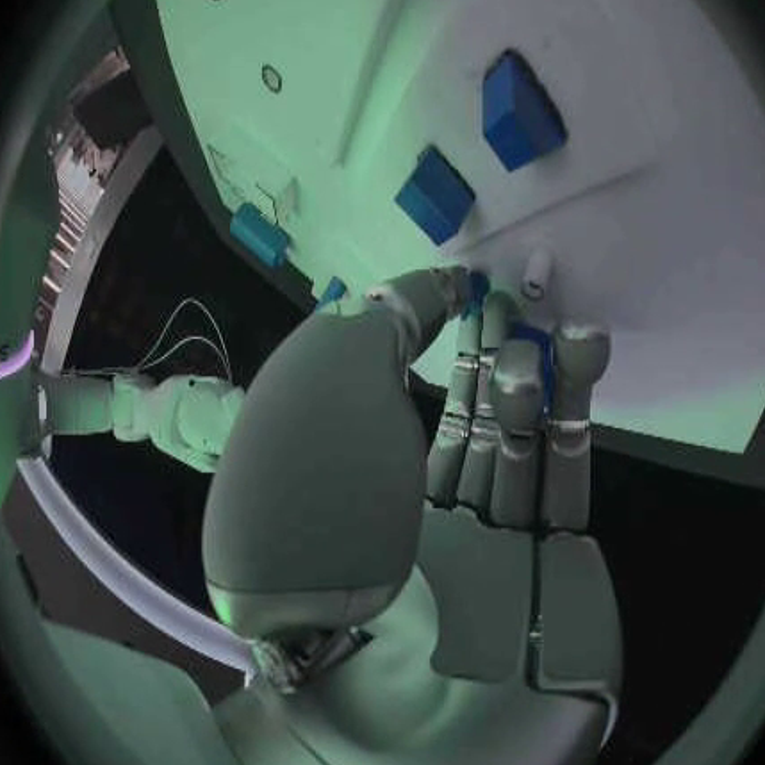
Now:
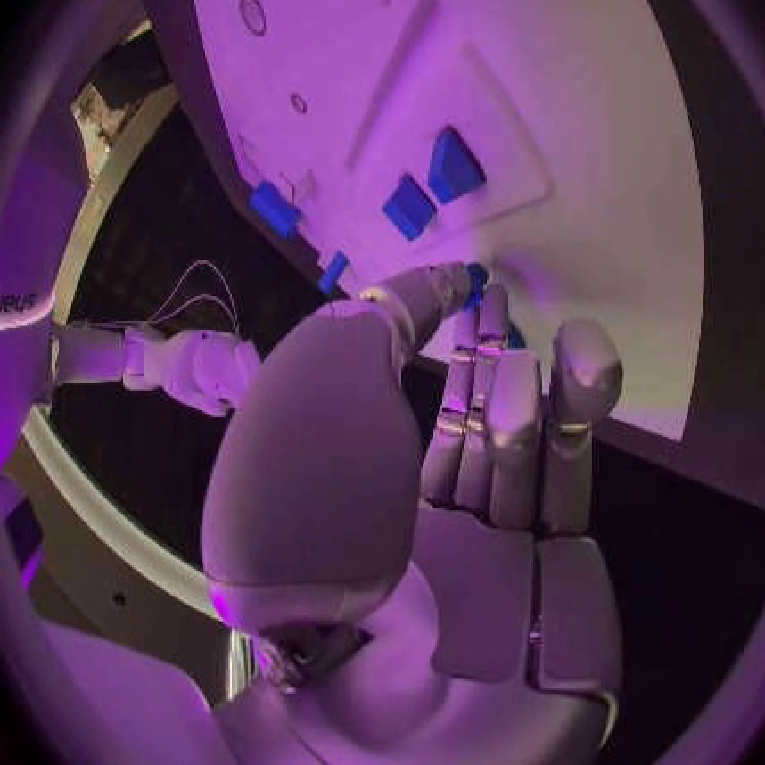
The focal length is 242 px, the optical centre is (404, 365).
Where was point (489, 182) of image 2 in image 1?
[571, 141]
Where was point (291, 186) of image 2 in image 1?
[272, 202]
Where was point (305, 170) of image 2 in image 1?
[287, 177]
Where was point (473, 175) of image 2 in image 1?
[551, 127]
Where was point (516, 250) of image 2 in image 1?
[586, 249]
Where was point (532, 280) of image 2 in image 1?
[602, 290]
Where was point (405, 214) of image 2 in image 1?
[433, 202]
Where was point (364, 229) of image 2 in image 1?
[364, 243]
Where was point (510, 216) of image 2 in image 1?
[586, 200]
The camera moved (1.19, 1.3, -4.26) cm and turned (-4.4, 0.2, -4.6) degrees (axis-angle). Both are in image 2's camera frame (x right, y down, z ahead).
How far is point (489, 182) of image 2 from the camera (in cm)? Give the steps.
Same point in image 1: (571, 141)
Lens distortion: too large to triangulate
Depth by eye ≈ 8.2 cm
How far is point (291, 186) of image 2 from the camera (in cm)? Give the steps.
Same point in image 1: (272, 202)
Lens distortion: too large to triangulate
Depth by eye ≈ 16.6 cm
